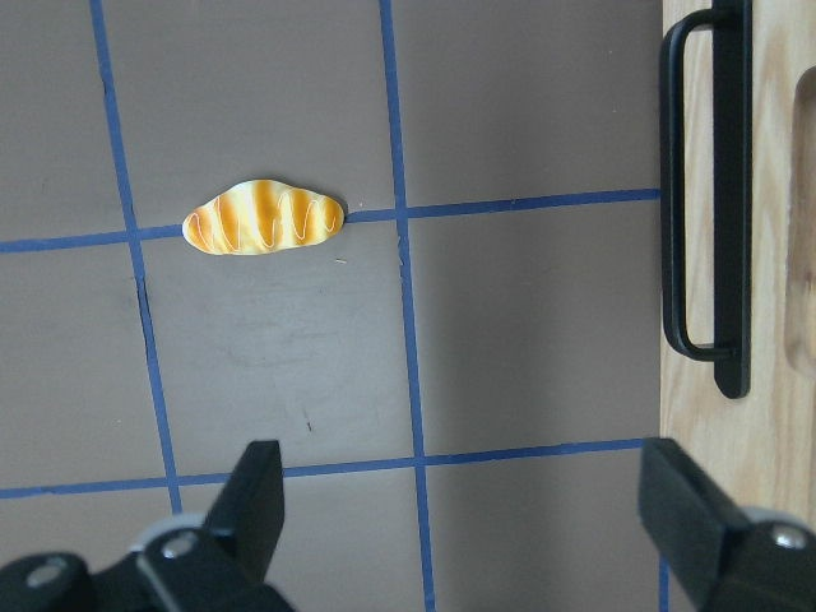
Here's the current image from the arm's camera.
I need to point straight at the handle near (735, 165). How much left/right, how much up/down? About 16.5 cm to the right and 7.9 cm up.
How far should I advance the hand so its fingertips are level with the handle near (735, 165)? Around 20.7 cm forward.
